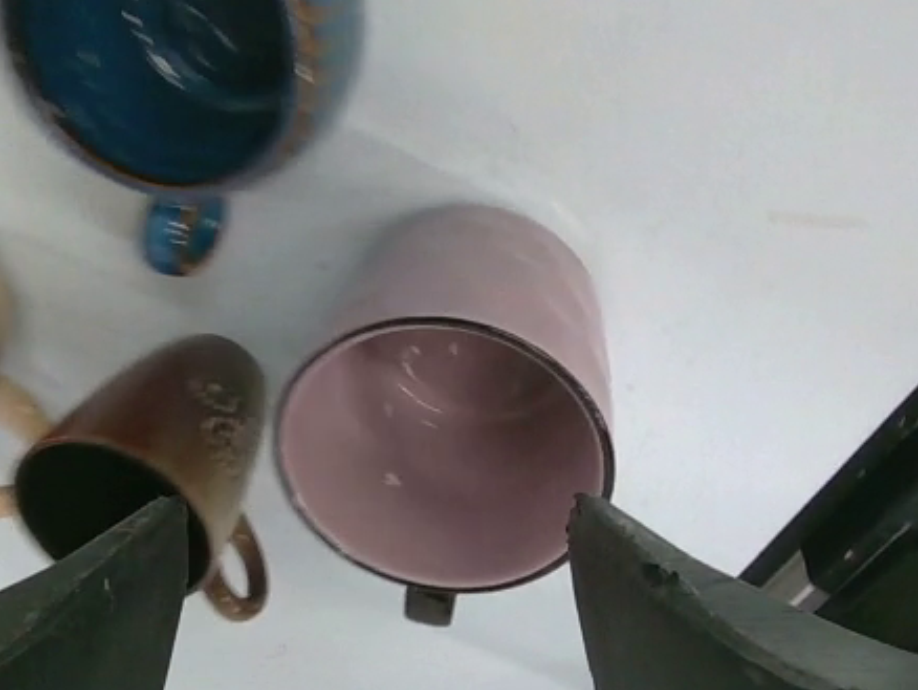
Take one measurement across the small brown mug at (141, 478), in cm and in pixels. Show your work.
Real size ≈ 7.2 cm
Edges: (15, 480), (250, 477)
Apparent size = √((250 − 15)² + (480 − 477)²) = 235 px
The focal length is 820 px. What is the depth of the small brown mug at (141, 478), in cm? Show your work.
Distance from the camera = focal length × real size / apparent size = 820 × 7.2 / 235 = 25.1 cm
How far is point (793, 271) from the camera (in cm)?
24.9
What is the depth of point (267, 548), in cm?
37.0
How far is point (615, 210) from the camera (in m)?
0.25
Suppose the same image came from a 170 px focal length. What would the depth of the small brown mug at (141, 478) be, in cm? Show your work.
Distance from the camera = focal length × real size / apparent size = 170 × 7.2 / 235 = 5.2 cm
